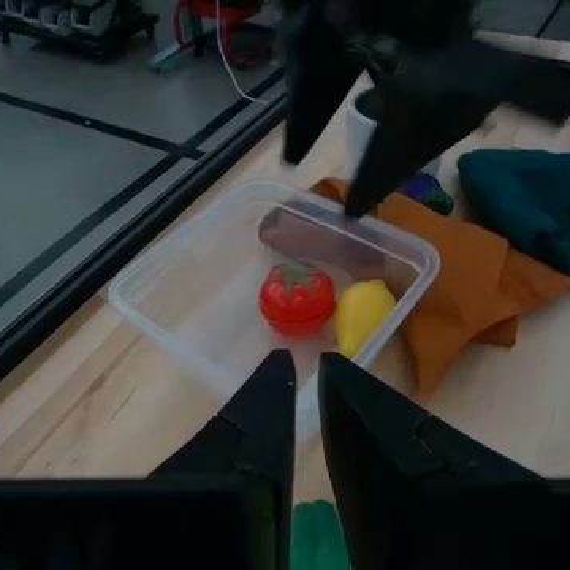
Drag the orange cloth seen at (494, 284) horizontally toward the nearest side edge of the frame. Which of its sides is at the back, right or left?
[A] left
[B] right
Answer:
[A]
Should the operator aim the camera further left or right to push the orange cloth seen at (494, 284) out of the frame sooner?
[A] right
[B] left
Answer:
[B]
